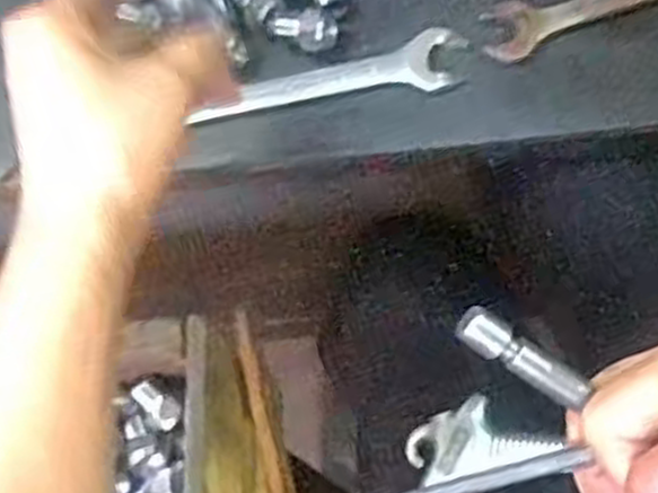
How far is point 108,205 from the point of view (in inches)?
13.48

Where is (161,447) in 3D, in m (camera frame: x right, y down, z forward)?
(-0.089, 0.112, 0.522)

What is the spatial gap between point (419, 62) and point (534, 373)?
0.260 meters

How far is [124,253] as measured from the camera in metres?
0.348

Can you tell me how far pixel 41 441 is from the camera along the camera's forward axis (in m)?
0.307

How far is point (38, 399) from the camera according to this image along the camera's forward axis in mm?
310

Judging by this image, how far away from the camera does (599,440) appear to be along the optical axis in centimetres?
24.4

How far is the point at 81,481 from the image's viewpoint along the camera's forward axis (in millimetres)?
317

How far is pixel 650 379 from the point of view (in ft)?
0.796

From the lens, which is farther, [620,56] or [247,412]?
[247,412]

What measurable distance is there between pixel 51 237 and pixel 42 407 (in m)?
0.061

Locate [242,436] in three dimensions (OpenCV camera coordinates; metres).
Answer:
(-0.047, 0.111, 0.534)

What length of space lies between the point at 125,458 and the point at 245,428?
2.58 inches

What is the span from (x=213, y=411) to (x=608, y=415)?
0.298m

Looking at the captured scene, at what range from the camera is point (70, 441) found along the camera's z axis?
317mm

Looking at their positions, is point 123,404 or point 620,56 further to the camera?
point 123,404

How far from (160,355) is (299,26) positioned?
0.629 feet

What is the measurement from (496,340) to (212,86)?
0.218 m

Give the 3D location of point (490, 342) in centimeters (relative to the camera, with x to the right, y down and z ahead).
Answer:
(4.7, 2.8, 25.1)

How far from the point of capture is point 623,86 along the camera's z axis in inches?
18.51
